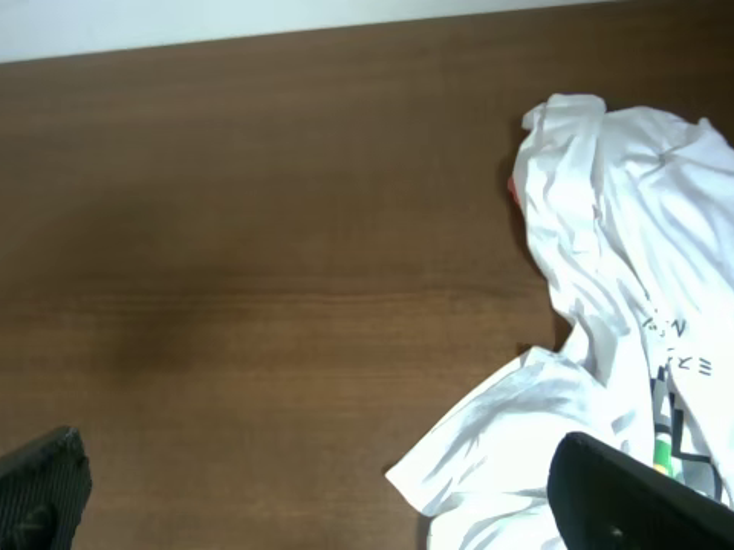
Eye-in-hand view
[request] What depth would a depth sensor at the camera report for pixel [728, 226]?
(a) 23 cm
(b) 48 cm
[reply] b
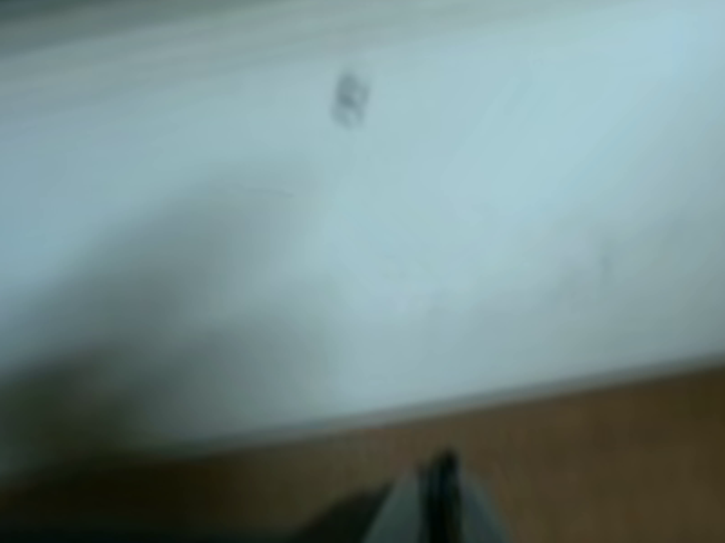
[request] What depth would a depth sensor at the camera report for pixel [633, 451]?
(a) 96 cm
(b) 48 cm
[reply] b
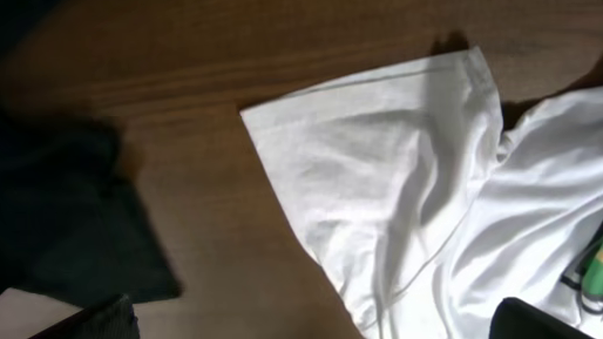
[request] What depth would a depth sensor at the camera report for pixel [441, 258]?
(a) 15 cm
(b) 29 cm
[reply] b
